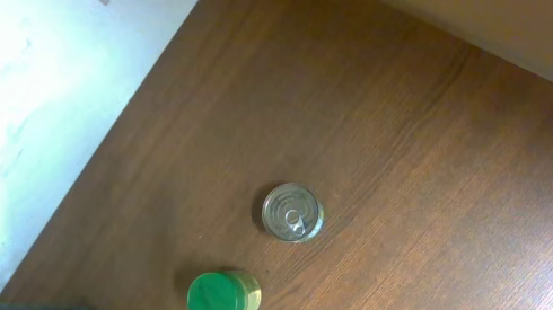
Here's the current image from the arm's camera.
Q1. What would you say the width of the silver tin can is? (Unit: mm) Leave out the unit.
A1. 79

